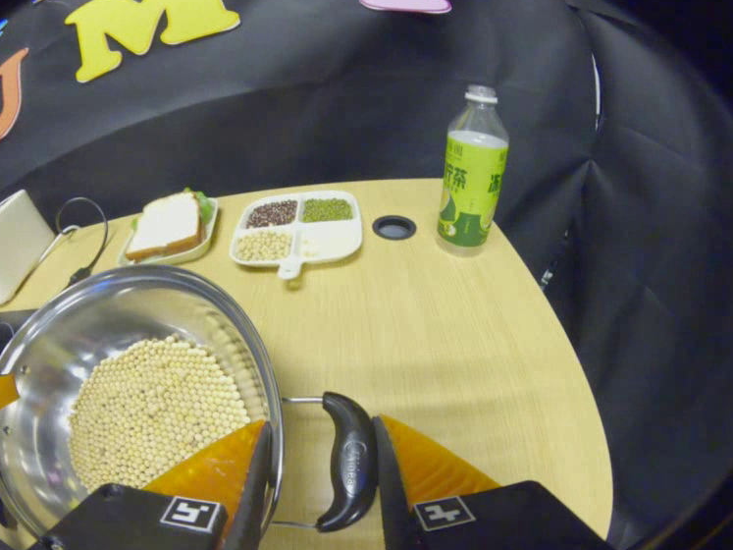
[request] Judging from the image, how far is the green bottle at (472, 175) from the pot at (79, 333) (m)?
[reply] approximately 0.416 m
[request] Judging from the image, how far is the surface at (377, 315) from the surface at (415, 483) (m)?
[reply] approximately 0.223 m
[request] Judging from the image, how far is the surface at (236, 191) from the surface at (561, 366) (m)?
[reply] approximately 0.647 m
